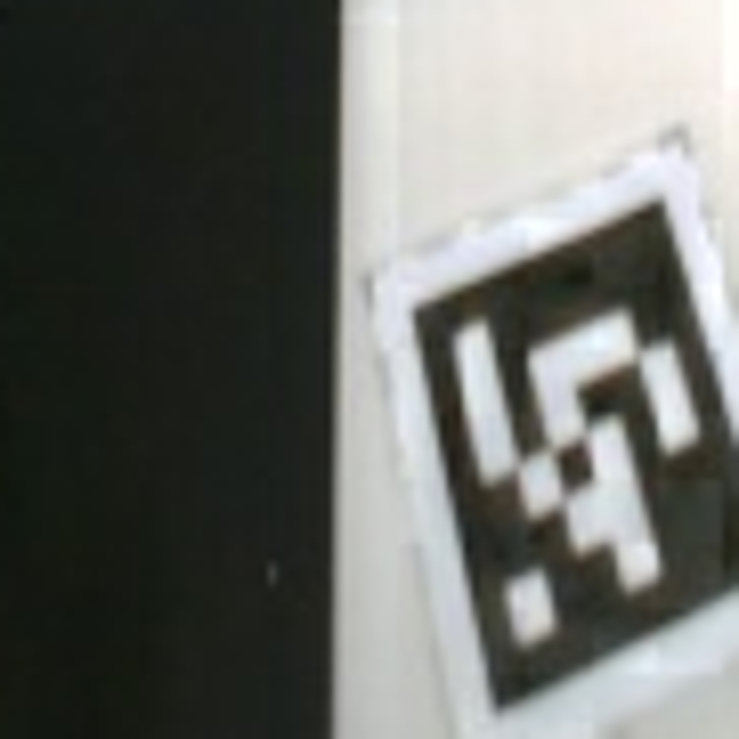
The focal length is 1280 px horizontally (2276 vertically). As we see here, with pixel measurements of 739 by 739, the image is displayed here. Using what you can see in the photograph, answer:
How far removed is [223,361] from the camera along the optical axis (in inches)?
9.05

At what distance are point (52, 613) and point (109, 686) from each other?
13mm

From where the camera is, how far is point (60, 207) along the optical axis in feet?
0.796

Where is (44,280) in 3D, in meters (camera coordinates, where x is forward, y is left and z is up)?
(0.239, 0.057, 0.009)

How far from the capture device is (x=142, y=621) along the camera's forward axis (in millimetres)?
217

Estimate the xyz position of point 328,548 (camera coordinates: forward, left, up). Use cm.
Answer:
(21.8, 0.7, -1.7)

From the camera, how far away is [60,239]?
241 mm

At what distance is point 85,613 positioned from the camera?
0.719ft

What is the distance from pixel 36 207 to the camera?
24.3 cm

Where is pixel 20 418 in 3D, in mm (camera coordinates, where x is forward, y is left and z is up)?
(231, 59, -4)

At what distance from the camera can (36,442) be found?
229 mm

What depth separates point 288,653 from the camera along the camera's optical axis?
213 millimetres

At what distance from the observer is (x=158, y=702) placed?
8.39 inches
